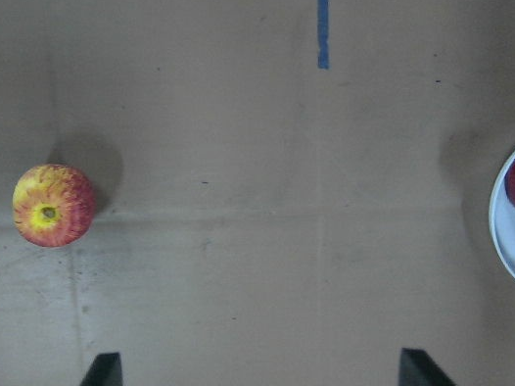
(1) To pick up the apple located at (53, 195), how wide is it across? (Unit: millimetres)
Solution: The apple located at (53, 195) measures 64 mm across.
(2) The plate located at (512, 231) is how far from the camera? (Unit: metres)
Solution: The camera is separated from the plate located at (512, 231) by 0.447 m.
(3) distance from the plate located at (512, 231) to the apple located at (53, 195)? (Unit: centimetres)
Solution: The plate located at (512, 231) and the apple located at (53, 195) sit about 43.2 cm from each other.
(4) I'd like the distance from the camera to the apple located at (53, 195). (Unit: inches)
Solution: From where the picture was taken, the apple located at (53, 195) is about 14.5 in away.
